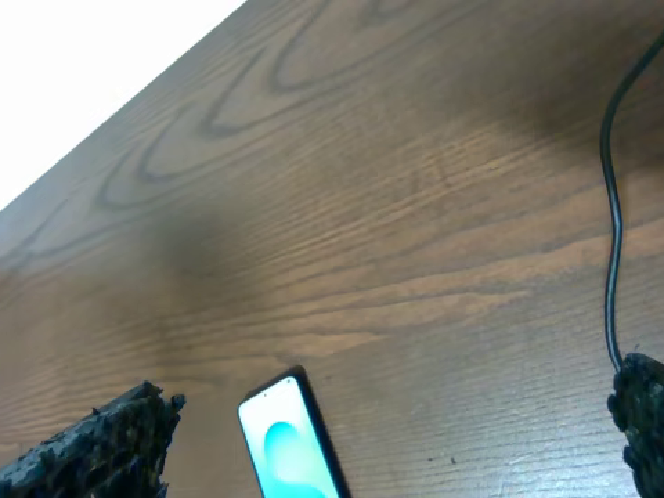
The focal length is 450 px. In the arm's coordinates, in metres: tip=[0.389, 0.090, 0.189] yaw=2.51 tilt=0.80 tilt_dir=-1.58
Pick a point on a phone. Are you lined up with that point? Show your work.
Phone: pixel (281, 419)
Where the gripper would land if lowered straight down: (547, 364)
Gap right in the picture ≈ -0.198 m
Gap up in the picture ≈ -0.049 m
Picture right, in the arm's axes = (cos(yaw), sin(yaw)) = (cos(2.51), sin(2.51)) = (-0.807, 0.590)
Picture up, in the arm's axes = (-sin(yaw), cos(yaw)) = (-0.590, -0.807)
Move = gap right × picture right + gap up × picture up = -0.198 × (-0.807, 0.590) + (-0.049) × (-0.590, -0.807) = (0.189, -0.077) m
Target = tip + move = (0.389, 0.090) + (0.189, -0.077) = (0.578, 0.013) m
Length of the move = √(0.189² + (-0.077)²) = 0.204 m
Lined up (within 0.02 m)? 0.204 ≥ 0.02, so no
